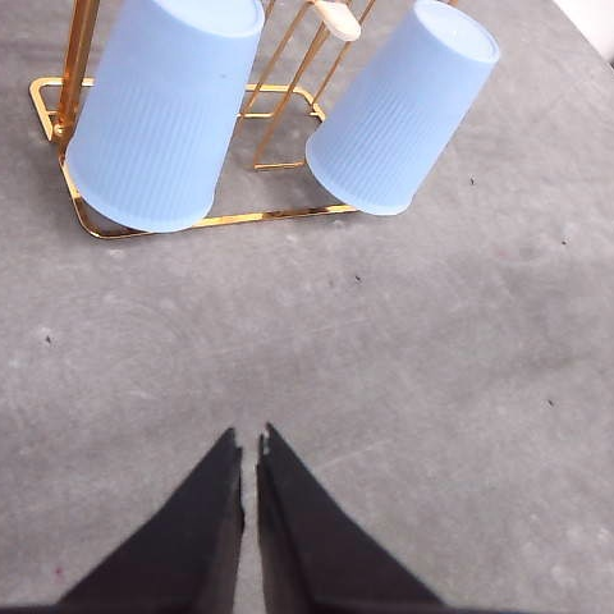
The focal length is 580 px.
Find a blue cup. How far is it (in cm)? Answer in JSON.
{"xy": [379, 143], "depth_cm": 36.5}
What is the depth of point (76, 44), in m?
0.305
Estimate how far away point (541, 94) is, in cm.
68.5
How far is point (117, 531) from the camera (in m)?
0.266
